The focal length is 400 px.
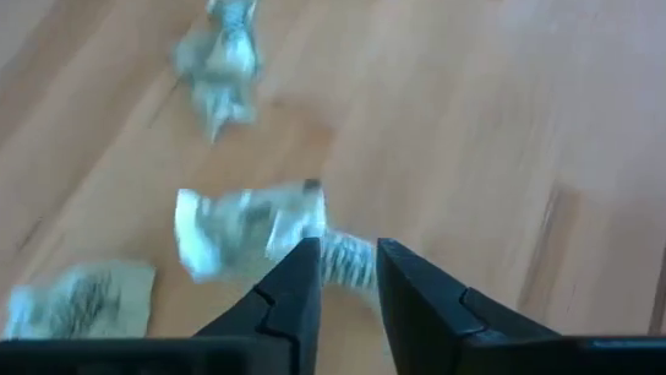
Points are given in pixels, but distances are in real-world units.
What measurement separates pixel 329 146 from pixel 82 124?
0.363 feet

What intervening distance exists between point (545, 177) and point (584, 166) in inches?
0.66

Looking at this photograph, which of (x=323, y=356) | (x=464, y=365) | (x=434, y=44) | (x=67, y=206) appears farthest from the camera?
(x=434, y=44)

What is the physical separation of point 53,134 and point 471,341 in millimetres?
188

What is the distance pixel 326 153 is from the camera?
6.52 inches

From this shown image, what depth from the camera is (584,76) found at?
0.17 meters

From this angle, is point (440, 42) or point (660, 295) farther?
point (440, 42)

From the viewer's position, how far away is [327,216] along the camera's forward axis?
15.6 centimetres

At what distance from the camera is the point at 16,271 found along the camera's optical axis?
151mm

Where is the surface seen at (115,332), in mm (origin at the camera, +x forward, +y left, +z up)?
(138, 78, -52)

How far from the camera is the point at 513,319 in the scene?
2.62 inches

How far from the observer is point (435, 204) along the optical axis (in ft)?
0.52

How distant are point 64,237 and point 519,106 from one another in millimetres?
195

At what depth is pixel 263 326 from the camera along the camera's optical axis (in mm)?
61

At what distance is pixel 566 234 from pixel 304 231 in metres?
0.10

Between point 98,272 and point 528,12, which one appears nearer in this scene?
point 98,272

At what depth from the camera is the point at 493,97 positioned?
0.17 meters

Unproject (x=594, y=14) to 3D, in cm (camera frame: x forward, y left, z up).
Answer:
(18.7, -12.0, 8.0)

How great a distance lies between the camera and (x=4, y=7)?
0.645 ft

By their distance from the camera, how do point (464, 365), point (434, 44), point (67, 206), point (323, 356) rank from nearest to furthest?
point (464, 365) < point (323, 356) < point (67, 206) < point (434, 44)

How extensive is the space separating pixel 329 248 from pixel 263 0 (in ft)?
0.42

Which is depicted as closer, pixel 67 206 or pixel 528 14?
pixel 67 206

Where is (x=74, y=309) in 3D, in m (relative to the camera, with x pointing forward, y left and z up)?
(0.138, 0.093, -0.044)
